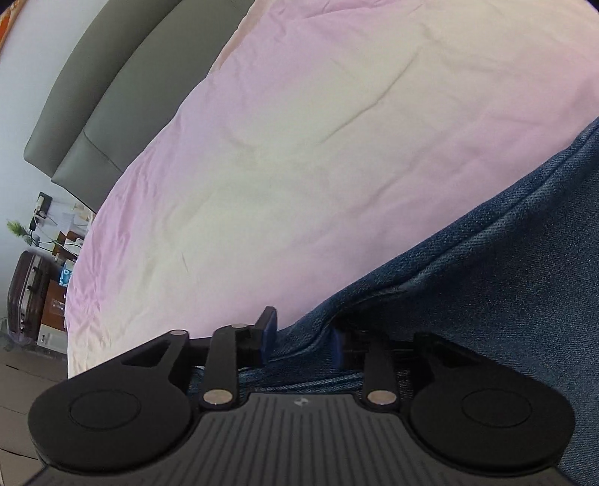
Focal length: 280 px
In terms of distance to the camera, between the surface at 425,223 and the surface at 99,241 the larger belongs to the surface at 99,241.
A string stretched from the surface at 425,223 to the surface at 160,288 would measure 33.4 cm.
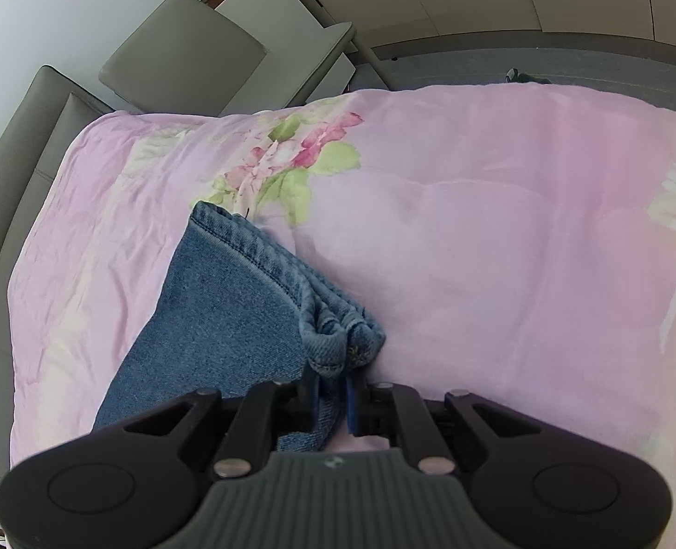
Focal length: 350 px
In terms of distance to the camera, between the surface at 435,384 and the surface at 591,69 the larger belongs to the surface at 591,69.
A string stretched from the surface at 273,344 to the surface at 591,69 would measure 124.3 cm.
